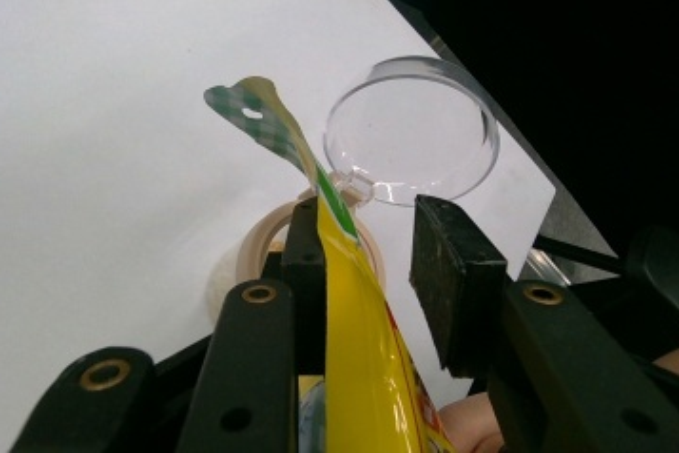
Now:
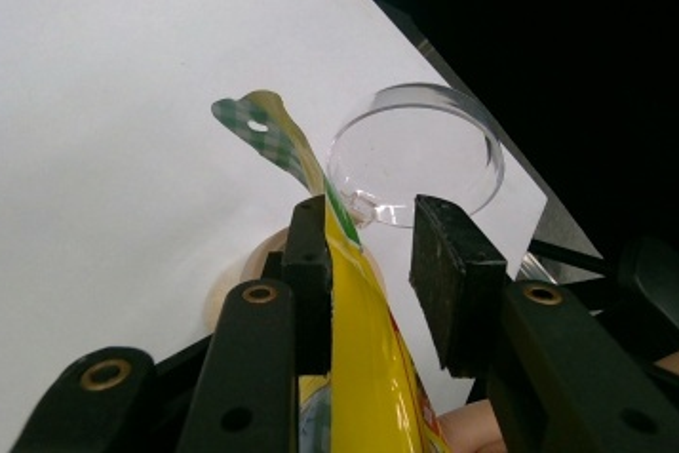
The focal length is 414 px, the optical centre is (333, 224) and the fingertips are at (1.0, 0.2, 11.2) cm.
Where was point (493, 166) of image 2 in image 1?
[489, 142]
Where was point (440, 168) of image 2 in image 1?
[436, 143]
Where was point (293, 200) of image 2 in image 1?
[292, 186]
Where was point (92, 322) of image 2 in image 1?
[95, 299]
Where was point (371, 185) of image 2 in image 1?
[368, 161]
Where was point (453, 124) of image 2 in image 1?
[448, 96]
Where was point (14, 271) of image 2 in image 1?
[22, 247]
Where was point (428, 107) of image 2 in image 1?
[423, 78]
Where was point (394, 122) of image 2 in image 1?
[389, 94]
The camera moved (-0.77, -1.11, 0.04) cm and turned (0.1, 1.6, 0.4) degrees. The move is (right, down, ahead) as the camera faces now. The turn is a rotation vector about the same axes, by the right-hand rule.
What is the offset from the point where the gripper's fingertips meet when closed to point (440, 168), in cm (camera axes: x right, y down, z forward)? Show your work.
Match in image 1: (436, 143)
Lens distortion: small
Corrected for the turn = (436, 143) rotated by (-0.1, -1.6, -0.4) degrees = (423, 144)
Disparity in y = 144 − 168 = -24 px
Pixels from centre = 144 − 224 = -80 px
Depth = (focal length × move down − pixels from centre × move ahead) ÷ disparity = (414 × (-1.11) − (-80) × 0.04) ÷ (-24) = (-459.54 − (-3.2)) ÷ (-24) = -456.34 ÷ (-24) = 19.0 cm
Right of the camera = (x − centre x) × depth ÷ focal length = (440 − 333) × 19.0 ÷ 414 = 4.9 cm
Down from the camera = (y − centre y) × depth ÷ focal length = (168 − 224) × 19.0 ÷ 414 = -2.6 cm
From the fingertips = (right, down, depth) − fingertips = (4.9, -2.6, 19.0) − (1.0, 0.2, 11.2) = (3.9, -2.8, 7.8) cm
If I closed now, would that point be between the fingertips? no
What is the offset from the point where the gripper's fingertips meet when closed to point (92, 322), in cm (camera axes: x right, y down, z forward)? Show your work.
Match in image 1: (95, 299)
Lens distortion: small
Corrected for the turn = (95, 299) rotated by (-0.1, -1.6, -0.4) degrees = (80, 303)
Disparity in y = 303 − 322 = -19 px
Pixels from centre = 303 − 224 = 79 px
Depth = (focal length × move down − pixels from centre × move ahead) ÷ disparity = (414 × (-1.11) − 79 × 0.04) ÷ (-19) = (-459.54 − 3.16) ÷ (-19) = -462.7 ÷ (-19) = 24.4 cm
Right of the camera = (x − centre x) × depth ÷ focal length = (92 − 333) × 24.4 ÷ 414 = -14.2 cm
Down from the camera = (y − centre y) × depth ÷ focal length = (322 − 224) × 24.4 ÷ 414 = 5.8 cm
From the fingertips = (right, down, depth) − fingertips = (-14.2, 5.8, 24.4) − (1.0, 0.2, 11.2) = (-15.2, 5.6, 13.2) cm
If I closed now, would that point be between the fingertips? no
